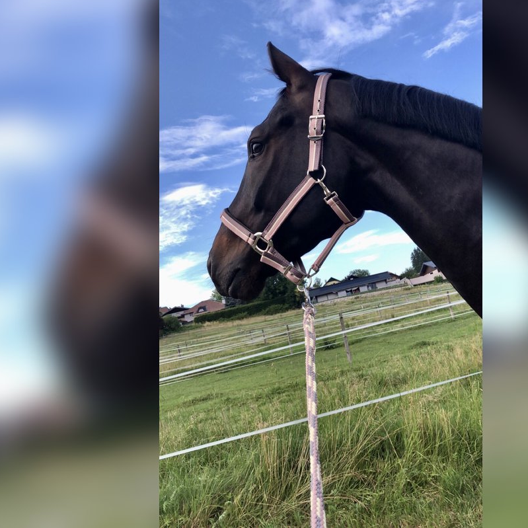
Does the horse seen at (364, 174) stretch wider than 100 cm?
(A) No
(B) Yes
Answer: A
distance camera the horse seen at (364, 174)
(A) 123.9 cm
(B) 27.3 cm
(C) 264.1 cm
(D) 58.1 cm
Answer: A
